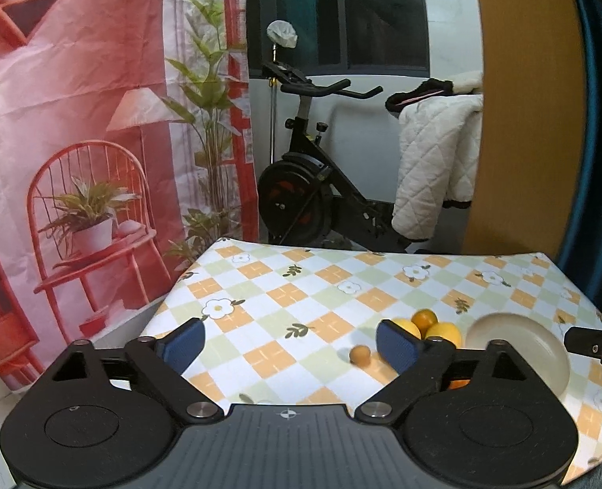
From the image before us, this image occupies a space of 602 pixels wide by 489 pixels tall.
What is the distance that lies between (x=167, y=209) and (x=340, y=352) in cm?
80.1

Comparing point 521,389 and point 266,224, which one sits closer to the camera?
point 521,389

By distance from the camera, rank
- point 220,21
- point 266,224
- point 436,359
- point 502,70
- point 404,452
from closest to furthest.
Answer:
point 404,452 < point 436,359 < point 502,70 < point 220,21 < point 266,224

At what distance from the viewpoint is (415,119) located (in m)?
0.927

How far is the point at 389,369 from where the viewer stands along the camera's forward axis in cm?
36.7

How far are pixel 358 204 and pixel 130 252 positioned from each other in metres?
0.837

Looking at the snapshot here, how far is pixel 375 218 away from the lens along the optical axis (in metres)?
1.229

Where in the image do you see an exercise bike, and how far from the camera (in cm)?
[307, 175], 137.2 cm

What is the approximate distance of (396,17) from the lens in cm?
115.4

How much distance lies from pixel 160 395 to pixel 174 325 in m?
0.433

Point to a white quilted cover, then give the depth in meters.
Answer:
(434, 163), 0.866 meters

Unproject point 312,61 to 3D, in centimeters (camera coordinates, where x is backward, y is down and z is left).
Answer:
(-155.5, -111.6, -7.8)

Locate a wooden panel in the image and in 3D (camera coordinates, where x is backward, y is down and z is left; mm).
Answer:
[529, 124], at (-555, -319, -602)

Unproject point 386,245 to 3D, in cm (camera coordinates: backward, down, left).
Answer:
(-128.3, 0.2, -38.1)

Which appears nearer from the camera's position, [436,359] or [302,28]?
[436,359]

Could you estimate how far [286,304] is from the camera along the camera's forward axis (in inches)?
19.82

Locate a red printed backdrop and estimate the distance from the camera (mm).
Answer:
(78, 143), 618 mm

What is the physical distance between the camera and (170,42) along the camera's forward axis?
0.741 meters

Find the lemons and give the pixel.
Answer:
[444, 334]

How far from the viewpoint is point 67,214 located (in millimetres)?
645

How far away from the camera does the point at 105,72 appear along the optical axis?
607mm

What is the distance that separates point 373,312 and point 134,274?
2.621ft
